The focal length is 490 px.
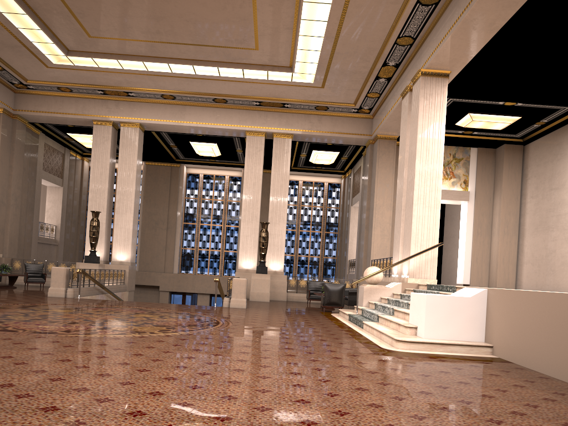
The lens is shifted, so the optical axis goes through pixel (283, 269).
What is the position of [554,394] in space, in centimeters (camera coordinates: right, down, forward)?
(258, 119, 467)

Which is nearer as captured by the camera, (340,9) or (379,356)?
(379,356)

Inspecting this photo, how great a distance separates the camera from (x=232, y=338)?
713cm

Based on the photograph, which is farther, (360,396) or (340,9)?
(340,9)

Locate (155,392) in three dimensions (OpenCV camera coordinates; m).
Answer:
(-0.99, 0.96, 3.79)

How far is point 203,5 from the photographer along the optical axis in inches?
472

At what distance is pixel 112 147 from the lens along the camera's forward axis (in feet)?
61.2

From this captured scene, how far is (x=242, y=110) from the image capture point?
1846 cm

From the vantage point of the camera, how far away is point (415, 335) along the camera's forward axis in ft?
25.1

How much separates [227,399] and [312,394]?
75 centimetres

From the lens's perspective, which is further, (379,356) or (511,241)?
(511,241)

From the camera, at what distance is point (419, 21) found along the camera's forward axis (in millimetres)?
11713

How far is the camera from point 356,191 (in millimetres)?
22630

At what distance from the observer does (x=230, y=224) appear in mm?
25909

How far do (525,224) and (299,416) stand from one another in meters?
17.1

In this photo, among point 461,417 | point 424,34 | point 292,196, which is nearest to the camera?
point 461,417

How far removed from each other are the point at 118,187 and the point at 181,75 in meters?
4.95

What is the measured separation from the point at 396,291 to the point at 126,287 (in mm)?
10439

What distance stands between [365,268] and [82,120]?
1214 cm

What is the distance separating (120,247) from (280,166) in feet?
22.3

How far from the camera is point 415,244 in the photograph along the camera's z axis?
12.3 meters

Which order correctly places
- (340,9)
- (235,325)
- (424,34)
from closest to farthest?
(235,325)
(340,9)
(424,34)

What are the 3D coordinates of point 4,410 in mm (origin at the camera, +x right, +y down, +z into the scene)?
(-1787, 903, 3127)
